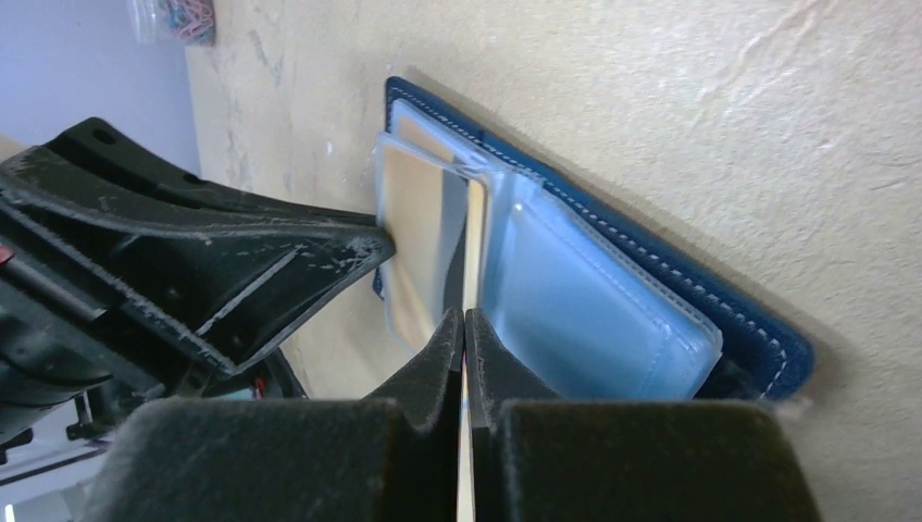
Operator: Does the distance from the fingertips to the card holder near x=696, y=294, in a straight line, come to at most 30 mm? Answer yes or no.
Robot: no
Operator: The card holder near x=696, y=294 stays put; if you carried the thin credit card near x=475, y=234 there, would you move it right or left across the image?
Robot: right
